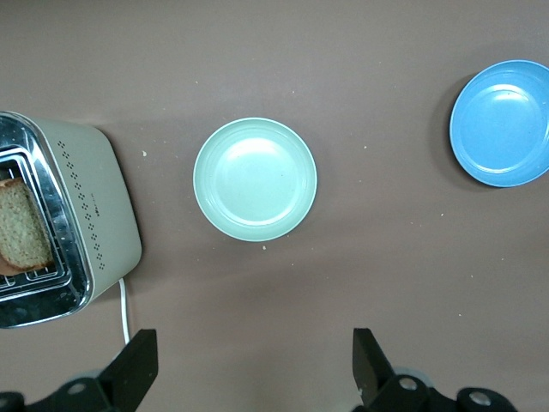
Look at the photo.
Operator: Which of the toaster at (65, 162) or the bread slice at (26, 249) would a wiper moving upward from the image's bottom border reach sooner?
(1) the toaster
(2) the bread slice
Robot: 2
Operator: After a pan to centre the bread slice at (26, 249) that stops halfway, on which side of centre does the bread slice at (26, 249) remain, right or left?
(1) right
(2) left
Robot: 2
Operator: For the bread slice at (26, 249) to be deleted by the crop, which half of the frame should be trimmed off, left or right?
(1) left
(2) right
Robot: 1
